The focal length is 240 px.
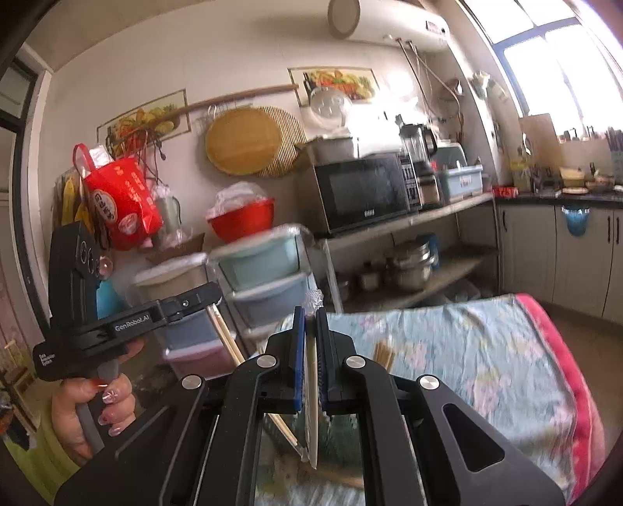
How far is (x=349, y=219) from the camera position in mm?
888

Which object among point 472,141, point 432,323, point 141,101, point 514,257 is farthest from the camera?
point 472,141

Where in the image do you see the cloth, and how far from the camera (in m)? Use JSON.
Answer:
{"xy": [447, 350], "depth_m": 0.425}

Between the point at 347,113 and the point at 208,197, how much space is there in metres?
0.85

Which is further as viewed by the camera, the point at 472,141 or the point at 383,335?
the point at 472,141

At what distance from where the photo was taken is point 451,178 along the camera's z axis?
1066mm

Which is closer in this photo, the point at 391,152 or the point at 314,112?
the point at 391,152

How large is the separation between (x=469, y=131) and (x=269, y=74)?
1441 millimetres

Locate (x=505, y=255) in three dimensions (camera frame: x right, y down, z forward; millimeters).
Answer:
(1249, 0, 1144)

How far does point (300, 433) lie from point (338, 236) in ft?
2.32

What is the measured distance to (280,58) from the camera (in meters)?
1.05

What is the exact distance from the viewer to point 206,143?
99.5 cm

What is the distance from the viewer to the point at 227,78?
3.248ft

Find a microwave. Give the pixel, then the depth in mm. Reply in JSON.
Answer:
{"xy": [361, 191], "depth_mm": 890}

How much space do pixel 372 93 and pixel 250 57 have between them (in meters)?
0.79

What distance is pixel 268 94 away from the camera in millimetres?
1067

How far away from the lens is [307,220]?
106.4cm

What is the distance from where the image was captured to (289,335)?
0.10 meters

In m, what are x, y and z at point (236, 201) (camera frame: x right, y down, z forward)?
(-0.282, -0.210, 0.878)
